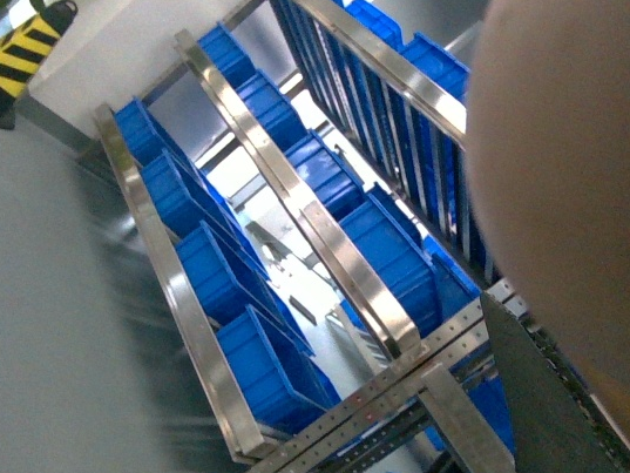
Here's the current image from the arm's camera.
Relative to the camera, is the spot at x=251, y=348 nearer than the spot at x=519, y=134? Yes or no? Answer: no
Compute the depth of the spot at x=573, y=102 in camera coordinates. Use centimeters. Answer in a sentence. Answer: The spot at x=573, y=102 appears at a camera distance of 6.0 centimetres.
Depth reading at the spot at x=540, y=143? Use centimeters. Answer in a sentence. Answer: The spot at x=540, y=143 sits 6.6 centimetres from the camera.
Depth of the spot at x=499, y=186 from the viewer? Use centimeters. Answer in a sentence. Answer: In camera coordinates, the spot at x=499, y=186 has a depth of 7.9 centimetres.
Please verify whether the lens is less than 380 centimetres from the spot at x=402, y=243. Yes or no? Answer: yes
